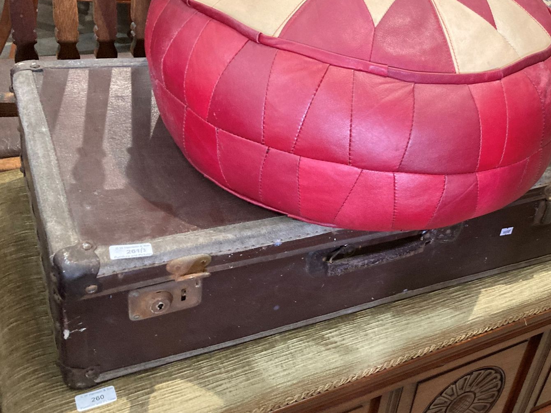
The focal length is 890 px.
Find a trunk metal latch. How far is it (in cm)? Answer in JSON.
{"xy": [171, 289], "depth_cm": 90.6}
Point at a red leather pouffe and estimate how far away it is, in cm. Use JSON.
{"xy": [357, 73], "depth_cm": 87.4}
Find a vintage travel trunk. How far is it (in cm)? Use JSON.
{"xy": [222, 244], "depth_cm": 91.6}
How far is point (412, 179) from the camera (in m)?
0.899
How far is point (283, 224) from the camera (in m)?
0.951
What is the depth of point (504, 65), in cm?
92.7
